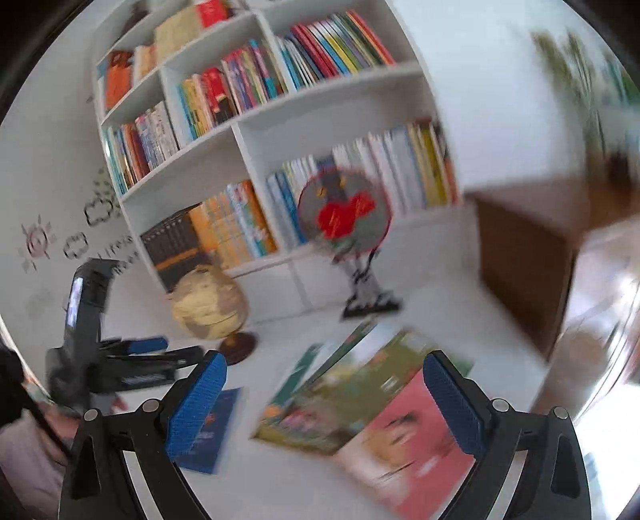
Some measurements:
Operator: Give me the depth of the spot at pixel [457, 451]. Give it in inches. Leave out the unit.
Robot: 9.5
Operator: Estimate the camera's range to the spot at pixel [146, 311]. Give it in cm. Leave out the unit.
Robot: 165.0
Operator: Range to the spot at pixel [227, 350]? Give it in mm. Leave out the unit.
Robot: 642
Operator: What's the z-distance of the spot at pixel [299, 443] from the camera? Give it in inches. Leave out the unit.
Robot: 13.3
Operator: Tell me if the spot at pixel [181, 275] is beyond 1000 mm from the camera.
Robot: No.
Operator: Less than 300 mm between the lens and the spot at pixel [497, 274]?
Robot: No.
